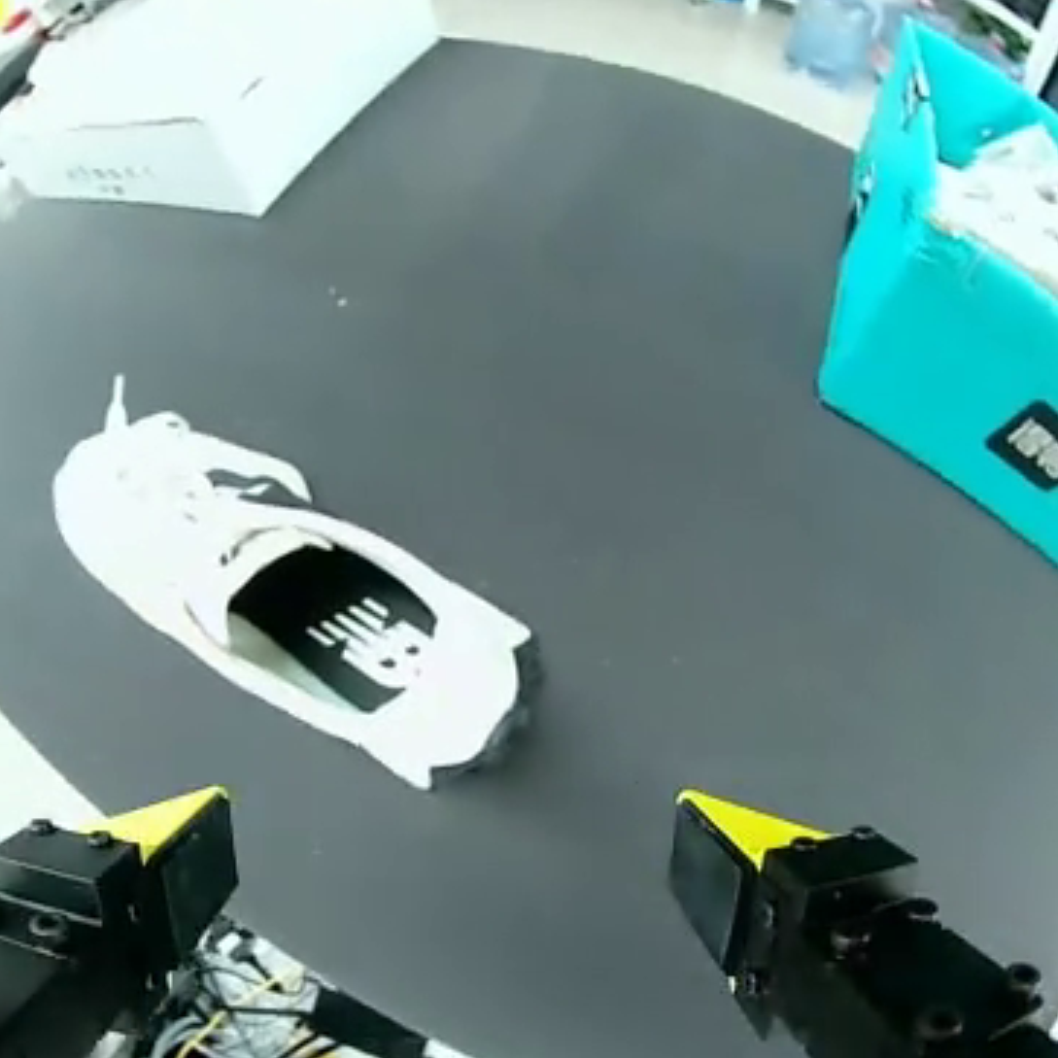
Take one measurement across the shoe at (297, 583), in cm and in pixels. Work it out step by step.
True span ≈ 7.5 cm
Opposite edges: (232, 679), (341, 521)
Apparent span = √((341 - 232)² + (679 - 521)²) = 192 px
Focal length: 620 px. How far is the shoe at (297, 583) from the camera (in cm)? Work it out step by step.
Depth = focal length · true span / apparent span = 620 · 7.5 / 192 = 24.2 cm
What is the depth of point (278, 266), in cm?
37.7
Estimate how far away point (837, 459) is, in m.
0.298
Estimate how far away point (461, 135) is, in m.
0.387
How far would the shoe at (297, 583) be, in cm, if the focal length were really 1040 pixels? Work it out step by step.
Depth = focal length · true span / apparent span = 1040 · 7.5 / 192 = 40.6 cm
